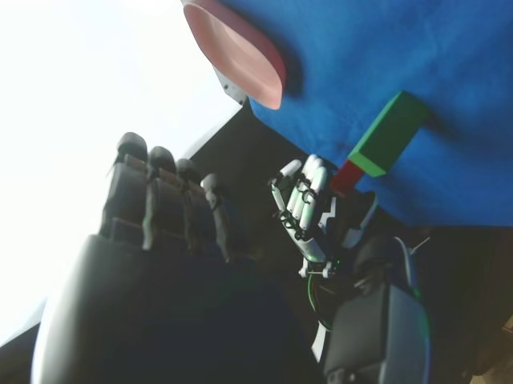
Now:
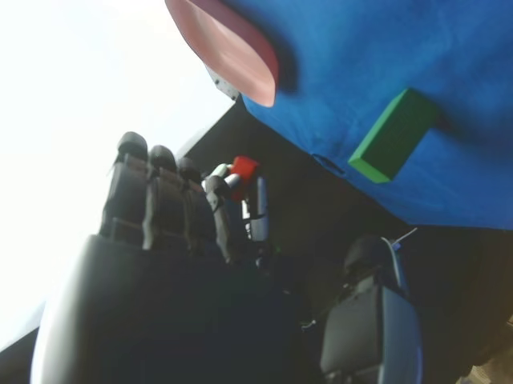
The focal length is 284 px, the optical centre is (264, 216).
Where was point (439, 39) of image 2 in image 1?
[426, 47]
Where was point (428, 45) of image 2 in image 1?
[417, 52]
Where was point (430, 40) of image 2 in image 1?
[418, 48]
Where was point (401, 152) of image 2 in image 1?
[395, 147]
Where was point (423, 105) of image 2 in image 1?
[415, 105]
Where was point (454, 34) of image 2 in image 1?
[438, 43]
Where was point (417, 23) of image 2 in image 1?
[407, 33]
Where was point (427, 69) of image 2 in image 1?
[417, 73]
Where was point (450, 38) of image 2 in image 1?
[435, 46]
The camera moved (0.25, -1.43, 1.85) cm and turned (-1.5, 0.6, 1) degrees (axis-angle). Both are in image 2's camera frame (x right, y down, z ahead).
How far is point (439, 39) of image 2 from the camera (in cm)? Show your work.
Same point in image 1: (426, 47)
Lens distortion: too large to triangulate
Depth by eye ≈ 12.9 cm
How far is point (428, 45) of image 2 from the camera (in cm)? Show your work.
Same point in image 1: (417, 52)
Lens distortion: too large to triangulate
Depth by eye ≈ 13.6 cm
